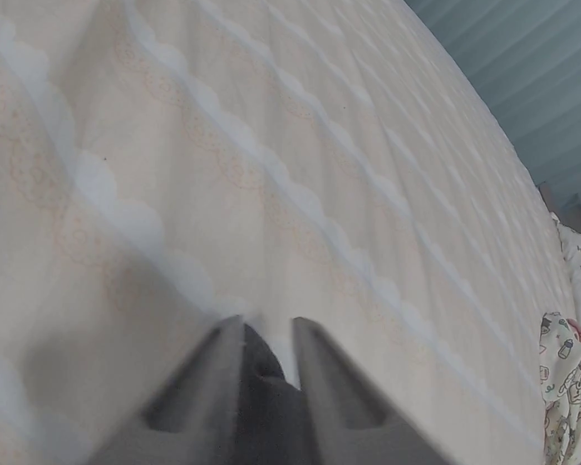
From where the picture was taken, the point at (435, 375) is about 200 millimetres away.
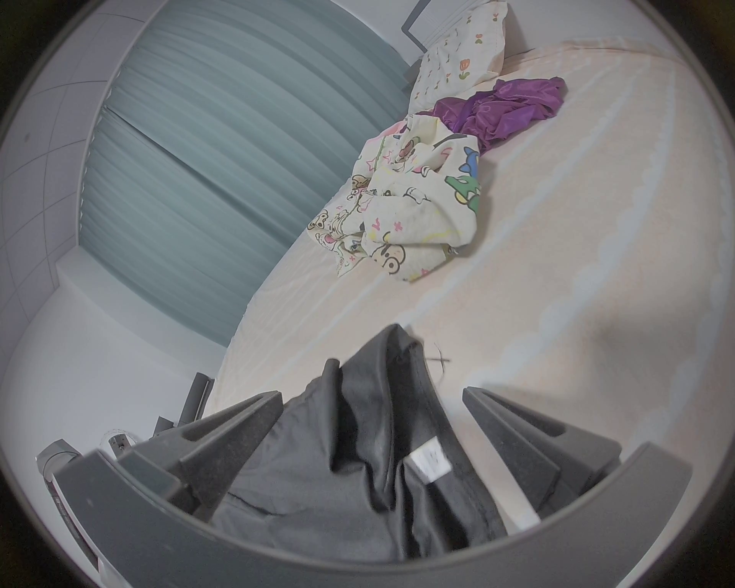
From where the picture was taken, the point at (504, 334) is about 101 millimetres away.
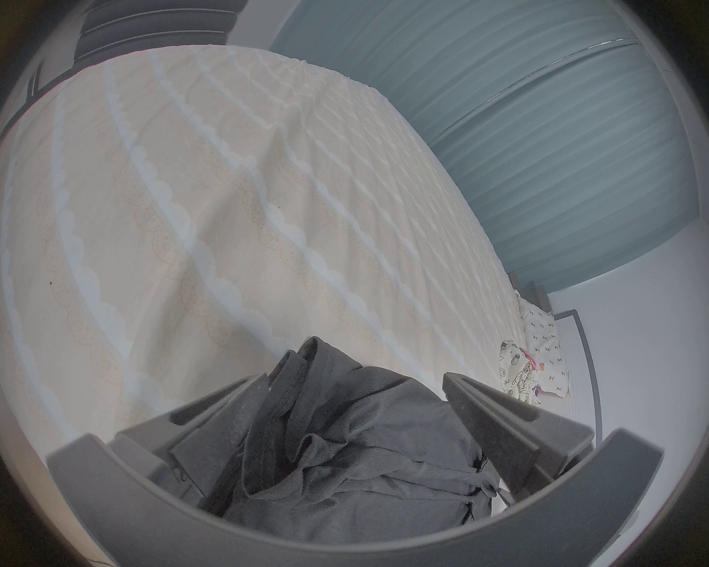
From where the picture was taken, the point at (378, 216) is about 262 millimetres away.
